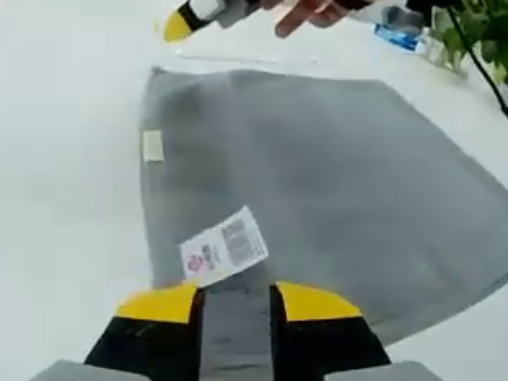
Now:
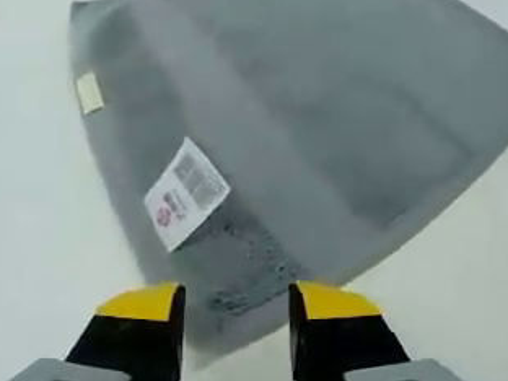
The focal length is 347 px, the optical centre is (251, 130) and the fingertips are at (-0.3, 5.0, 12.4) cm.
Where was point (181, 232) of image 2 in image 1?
[208, 278]
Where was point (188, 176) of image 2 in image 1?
[232, 236]
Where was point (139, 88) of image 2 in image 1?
[196, 158]
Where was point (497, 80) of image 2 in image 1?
[497, 236]
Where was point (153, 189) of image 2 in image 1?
[193, 240]
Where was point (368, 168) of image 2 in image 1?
[371, 277]
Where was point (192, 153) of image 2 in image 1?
[245, 219]
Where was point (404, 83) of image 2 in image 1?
[417, 221]
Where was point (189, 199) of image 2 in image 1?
[226, 255]
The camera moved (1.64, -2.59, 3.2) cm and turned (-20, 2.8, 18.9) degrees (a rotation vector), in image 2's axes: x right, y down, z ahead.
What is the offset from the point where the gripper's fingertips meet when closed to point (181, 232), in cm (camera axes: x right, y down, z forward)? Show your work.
Match in image 1: (208, 278)
Lens distortion: too large to triangulate
Depth by eye ≈ 15.1 cm
Right of the camera ≈ -3.2 cm
Down from the camera ≈ 4.6 cm
Offset = (right, down, depth) - fingertips = (-3.2, 4.6, 15.1) - (-0.3, 5.0, 12.4) = (-2.9, -0.4, 2.7) cm
Between the fingers? no
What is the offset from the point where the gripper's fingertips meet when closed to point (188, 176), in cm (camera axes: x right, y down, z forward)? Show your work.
Match in image 1: (232, 236)
Lens distortion: small
With the camera's turn undone = (232, 236) rotated by (20, -2.8, -18.9) degrees = (231, 117)
Parallax in y = 117 - 176 = -59 px
Pixels from centre = 117 - 130 = -13 px
Depth = (focal length · move down - pixels from centre · move ahead) / parallax = (347 · (-2.59) - (-13) · 3.2) / (-59) = (-898.73 - (-41.6)) / (-59) = -857.13 / (-59) = 14.5 cm
Right of the camera = (x - centre x) · depth / focal length = (188 - 251) · 14.5 / 347 = -2.6 cm
Down from the camera = (y - centre y) · depth / focal length = (176 - 130) · 14.5 / 347 = 1.9 cm
Offset = (right, down, depth) - fingertips = (-2.6, 1.9, 14.5) - (-0.3, 5.0, 12.4) = (-2.3, -3.1, 2.1) cm
Between the fingers? no
